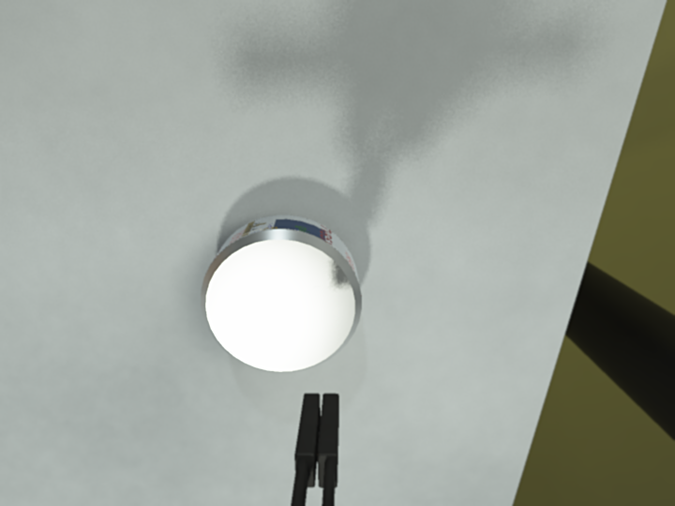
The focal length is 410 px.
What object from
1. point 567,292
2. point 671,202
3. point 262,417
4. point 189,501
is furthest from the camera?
point 671,202

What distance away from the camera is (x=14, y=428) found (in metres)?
0.28

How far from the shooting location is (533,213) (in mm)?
239

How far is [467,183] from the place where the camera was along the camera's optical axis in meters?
0.23

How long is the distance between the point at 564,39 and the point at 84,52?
236mm

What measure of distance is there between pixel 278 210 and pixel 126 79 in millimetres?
99

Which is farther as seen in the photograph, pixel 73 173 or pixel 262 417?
pixel 262 417

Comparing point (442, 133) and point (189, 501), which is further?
point (189, 501)

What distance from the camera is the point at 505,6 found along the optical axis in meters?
0.20

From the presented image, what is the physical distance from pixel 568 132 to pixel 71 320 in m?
0.31

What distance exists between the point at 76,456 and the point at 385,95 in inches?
12.40

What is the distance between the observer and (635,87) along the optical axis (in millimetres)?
216

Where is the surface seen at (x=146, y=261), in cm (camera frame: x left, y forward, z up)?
(11.1, 23.9, -0.5)

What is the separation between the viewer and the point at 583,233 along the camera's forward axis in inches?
9.64

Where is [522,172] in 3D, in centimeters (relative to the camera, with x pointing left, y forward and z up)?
(-10.3, 23.0, 4.5)

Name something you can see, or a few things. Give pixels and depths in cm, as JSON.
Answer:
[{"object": "can", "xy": [282, 294], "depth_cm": 21.2}]

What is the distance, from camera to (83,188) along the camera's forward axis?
22.3 centimetres

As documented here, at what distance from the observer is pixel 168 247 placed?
0.24 metres
